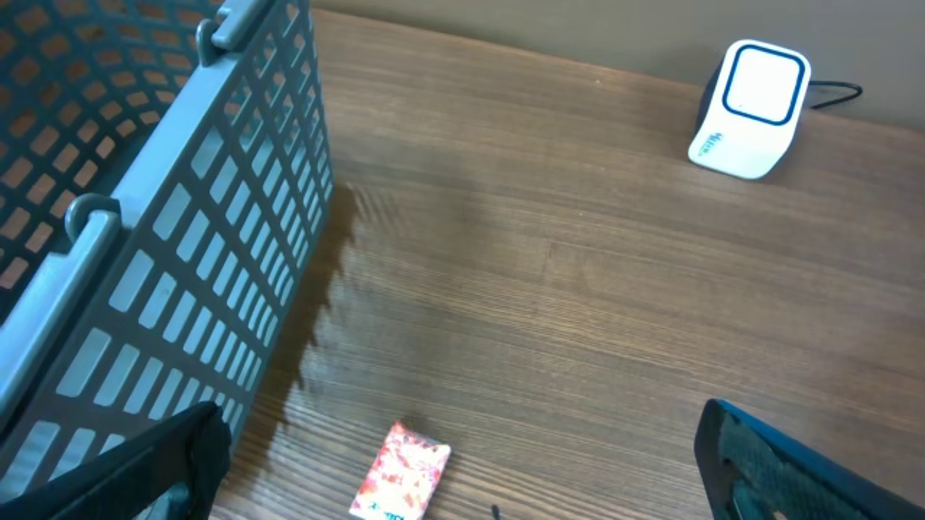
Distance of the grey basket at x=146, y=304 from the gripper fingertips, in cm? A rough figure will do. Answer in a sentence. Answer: The straight-line distance between the gripper tips and the grey basket at x=146, y=304 is 18 cm.
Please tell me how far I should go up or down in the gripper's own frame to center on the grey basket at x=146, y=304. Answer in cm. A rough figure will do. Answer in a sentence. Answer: For the arm to point straight at the grey basket at x=146, y=304, its up/down shift in the end effector's frame is 4 cm down.
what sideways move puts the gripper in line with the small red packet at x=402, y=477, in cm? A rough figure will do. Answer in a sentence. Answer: With respect to the gripper tips, the lateral displacement of the small red packet at x=402, y=477 is 5 cm to the left.
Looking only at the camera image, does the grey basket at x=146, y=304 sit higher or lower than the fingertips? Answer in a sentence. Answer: In the camera image, the grey basket at x=146, y=304 appears higher than the fingertips.
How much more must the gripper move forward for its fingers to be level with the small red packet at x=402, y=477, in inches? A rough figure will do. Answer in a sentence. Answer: Moving straight along its axis, the tool tip reaches the level of the small red packet at x=402, y=477 after 7 in.
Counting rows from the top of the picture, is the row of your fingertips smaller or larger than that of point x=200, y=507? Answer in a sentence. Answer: The row number is smaller for the fingertips.
